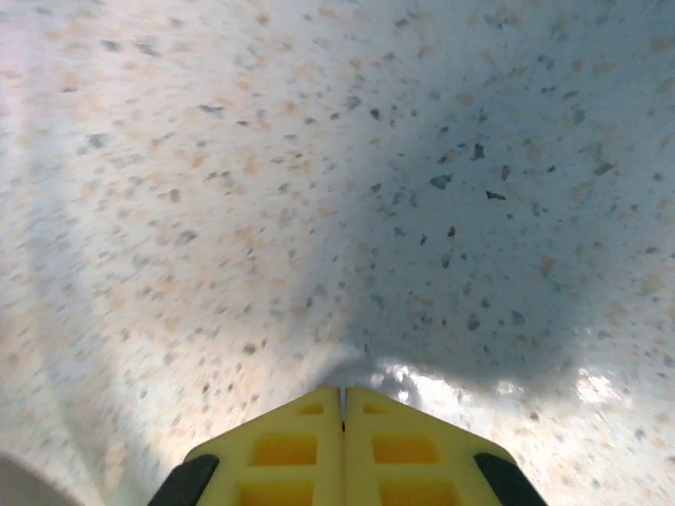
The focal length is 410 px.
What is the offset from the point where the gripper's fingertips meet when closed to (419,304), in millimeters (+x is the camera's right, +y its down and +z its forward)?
(18, -23, 8)

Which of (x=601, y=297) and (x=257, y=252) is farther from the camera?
(x=257, y=252)

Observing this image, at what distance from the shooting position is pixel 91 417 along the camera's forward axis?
14.9cm

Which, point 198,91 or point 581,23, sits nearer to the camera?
point 581,23

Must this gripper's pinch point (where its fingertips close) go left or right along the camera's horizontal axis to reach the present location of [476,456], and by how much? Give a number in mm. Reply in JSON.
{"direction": "right", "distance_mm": 20}

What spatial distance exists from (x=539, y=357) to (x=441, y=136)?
2.18 inches

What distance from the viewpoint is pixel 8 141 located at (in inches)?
5.03

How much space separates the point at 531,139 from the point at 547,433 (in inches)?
2.73

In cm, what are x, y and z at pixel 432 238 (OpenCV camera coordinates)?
(2.2, -0.4, 9.6)

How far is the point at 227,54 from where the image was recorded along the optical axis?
10.0 centimetres

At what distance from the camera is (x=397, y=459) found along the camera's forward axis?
2.89 inches

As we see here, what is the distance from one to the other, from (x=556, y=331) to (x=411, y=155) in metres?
0.051

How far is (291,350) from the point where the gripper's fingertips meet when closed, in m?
0.028

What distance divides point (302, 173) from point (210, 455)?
6.5cm

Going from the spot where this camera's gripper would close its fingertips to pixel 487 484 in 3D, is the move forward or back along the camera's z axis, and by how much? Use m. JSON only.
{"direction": "back", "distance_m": 0.037}

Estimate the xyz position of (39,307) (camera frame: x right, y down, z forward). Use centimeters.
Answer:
(-10.4, 1.7, 14.3)

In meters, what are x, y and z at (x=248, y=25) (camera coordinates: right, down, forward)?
(-0.021, -0.054, 0.096)

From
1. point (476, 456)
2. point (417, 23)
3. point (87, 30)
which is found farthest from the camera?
point (87, 30)

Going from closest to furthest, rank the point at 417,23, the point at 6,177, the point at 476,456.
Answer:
the point at 476,456
the point at 417,23
the point at 6,177

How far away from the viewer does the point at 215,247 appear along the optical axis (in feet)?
0.375

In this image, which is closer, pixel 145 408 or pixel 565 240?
pixel 565 240

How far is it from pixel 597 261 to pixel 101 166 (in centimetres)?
13.1

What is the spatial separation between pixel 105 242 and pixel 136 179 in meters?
0.024

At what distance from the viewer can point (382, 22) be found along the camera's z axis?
3.45 inches

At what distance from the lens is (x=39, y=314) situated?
5.65 inches

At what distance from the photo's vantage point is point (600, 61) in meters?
0.078

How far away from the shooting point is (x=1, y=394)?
16.2 centimetres
